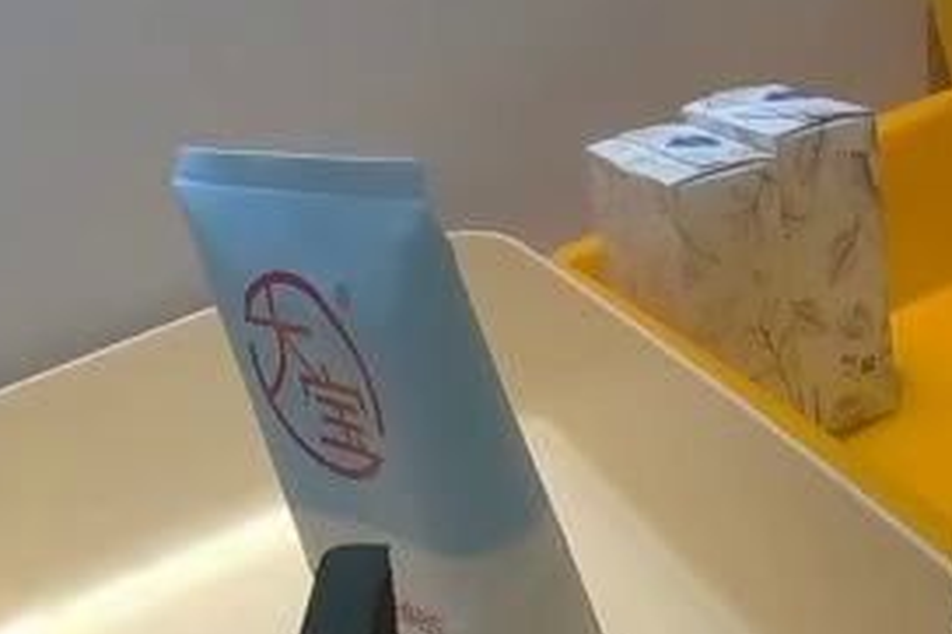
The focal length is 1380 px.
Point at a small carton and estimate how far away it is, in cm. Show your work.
Position in the image: (834, 334)
Edges: (768, 86), (888, 407)
Size in pixels = sqrt((888 - 768)**2 + (407 - 86)**2) = 343 px
Physical size ~ 10.6 cm
Depth = focal length * physical size / size in pixels = 1380 * 10.6 / 343 = 42.6 cm
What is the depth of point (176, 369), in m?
0.456
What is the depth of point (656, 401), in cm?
36.2
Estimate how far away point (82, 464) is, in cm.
45.0
